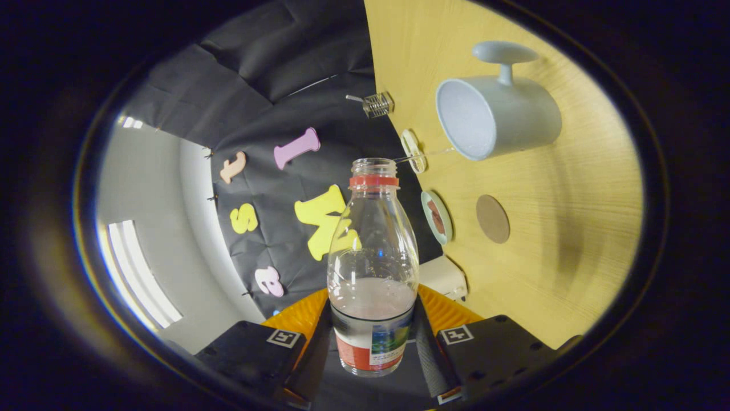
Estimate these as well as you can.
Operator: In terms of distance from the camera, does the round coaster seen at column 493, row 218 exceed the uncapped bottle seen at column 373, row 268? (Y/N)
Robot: Y
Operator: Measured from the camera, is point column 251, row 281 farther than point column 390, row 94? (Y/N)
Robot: Y
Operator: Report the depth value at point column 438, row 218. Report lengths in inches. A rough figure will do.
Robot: 25
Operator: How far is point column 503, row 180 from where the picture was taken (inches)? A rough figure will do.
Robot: 9
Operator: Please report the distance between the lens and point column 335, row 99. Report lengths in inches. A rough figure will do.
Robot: 33
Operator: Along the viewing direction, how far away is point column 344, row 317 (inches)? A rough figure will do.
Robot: 4
